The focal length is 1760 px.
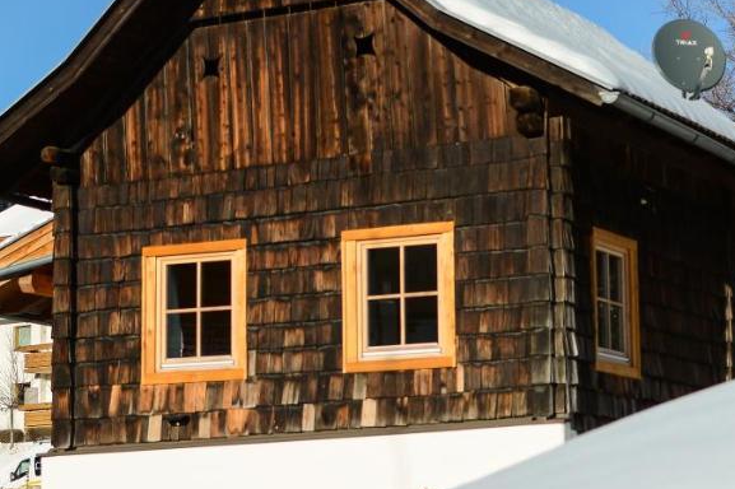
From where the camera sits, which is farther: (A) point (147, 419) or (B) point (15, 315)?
(B) point (15, 315)

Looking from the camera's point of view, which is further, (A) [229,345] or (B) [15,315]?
(B) [15,315]

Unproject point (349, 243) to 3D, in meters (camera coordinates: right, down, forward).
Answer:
(-0.15, -0.01, 14.94)

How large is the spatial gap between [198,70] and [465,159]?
2.79m

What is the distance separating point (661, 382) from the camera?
16.0 meters

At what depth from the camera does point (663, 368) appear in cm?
1610

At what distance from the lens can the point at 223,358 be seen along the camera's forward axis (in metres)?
15.3

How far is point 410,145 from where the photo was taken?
14.9 metres

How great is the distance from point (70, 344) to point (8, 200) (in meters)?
2.42

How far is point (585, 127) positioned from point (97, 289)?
4615 millimetres

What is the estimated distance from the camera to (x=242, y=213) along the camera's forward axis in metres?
15.4

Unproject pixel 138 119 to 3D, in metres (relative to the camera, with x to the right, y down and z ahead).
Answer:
(-2.09, -1.14, 16.06)

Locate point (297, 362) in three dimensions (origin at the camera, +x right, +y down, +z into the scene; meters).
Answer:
(-0.59, 1.00, 14.93)

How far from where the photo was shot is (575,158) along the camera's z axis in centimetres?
1458

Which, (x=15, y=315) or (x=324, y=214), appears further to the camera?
(x=15, y=315)

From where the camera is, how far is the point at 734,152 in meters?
15.7

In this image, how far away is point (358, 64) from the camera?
15195 mm

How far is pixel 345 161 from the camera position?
15.1 meters

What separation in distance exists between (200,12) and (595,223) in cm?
405

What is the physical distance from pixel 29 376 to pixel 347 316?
37.3 metres

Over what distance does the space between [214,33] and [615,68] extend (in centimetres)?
361
